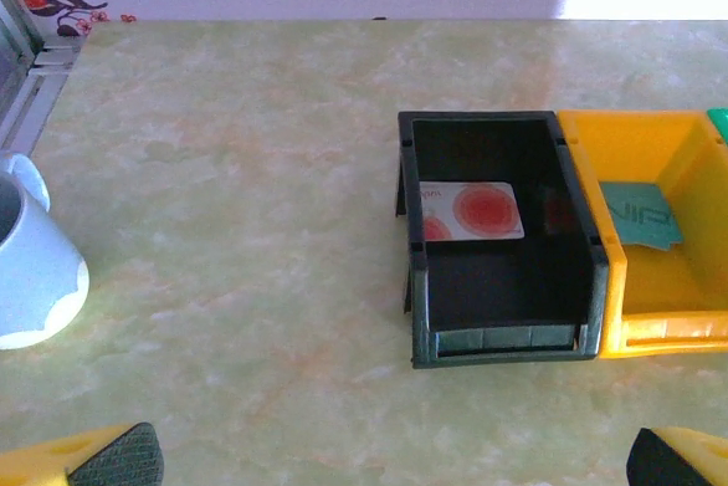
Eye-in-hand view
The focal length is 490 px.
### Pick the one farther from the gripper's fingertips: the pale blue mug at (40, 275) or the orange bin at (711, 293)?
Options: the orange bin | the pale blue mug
the orange bin

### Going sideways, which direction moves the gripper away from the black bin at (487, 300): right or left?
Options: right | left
left

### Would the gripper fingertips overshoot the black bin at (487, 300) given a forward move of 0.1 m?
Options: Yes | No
No

